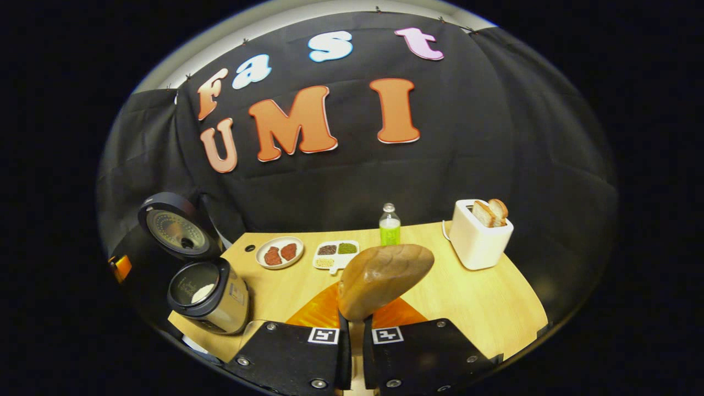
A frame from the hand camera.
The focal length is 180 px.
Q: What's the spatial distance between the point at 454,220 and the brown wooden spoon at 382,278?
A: 60.2 centimeters
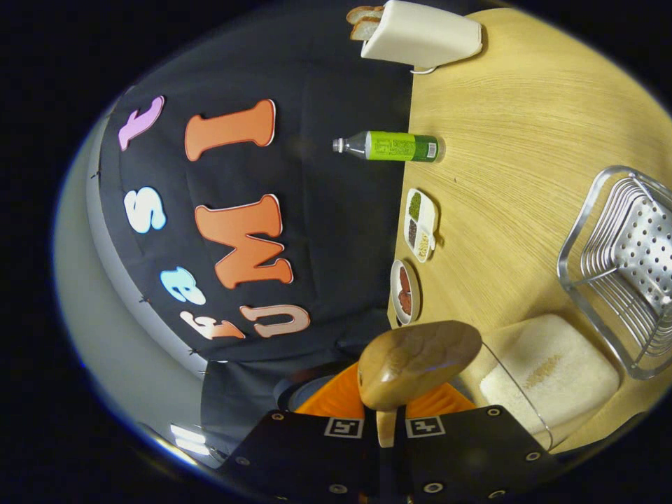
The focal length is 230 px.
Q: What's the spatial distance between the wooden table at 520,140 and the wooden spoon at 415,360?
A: 29.9 centimeters
